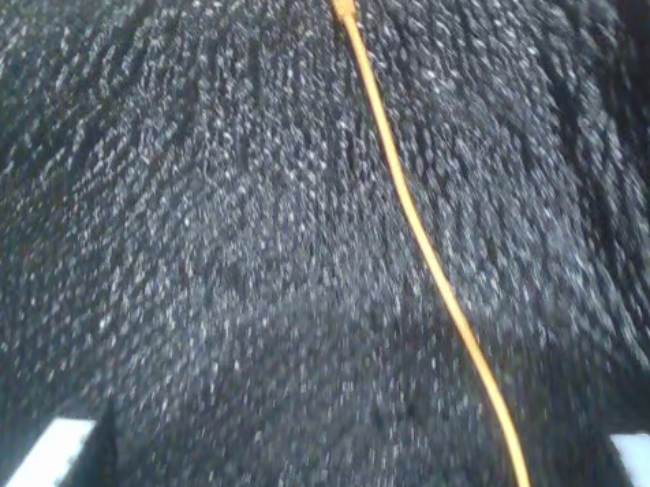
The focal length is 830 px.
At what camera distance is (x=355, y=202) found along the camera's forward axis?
1.602ft

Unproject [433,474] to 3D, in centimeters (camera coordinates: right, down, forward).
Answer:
(5.9, 12.4, 44.9)

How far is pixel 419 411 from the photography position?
0.458 meters

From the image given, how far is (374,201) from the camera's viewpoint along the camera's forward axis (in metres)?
0.489

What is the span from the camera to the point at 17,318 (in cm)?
46.6

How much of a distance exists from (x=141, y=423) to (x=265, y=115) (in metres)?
0.190

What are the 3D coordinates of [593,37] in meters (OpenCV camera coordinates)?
(0.167, -0.128, 0.512)

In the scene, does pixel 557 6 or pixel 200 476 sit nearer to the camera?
pixel 200 476

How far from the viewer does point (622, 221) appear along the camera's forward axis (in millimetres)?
488

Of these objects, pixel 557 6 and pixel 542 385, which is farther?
pixel 557 6

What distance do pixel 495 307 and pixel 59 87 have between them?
286mm

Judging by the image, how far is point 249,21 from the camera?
0.511m

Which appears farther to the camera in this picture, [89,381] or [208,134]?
[208,134]

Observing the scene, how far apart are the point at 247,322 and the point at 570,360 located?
183 millimetres

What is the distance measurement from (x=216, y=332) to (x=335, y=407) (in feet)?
0.257

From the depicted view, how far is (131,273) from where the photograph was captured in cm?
47.5

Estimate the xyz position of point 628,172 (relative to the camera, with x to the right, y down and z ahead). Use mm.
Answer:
(182, -43, 495)

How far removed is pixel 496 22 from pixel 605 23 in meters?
0.069

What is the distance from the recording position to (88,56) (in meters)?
0.503

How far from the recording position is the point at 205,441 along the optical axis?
0.452 meters

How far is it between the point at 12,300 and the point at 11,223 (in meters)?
0.045
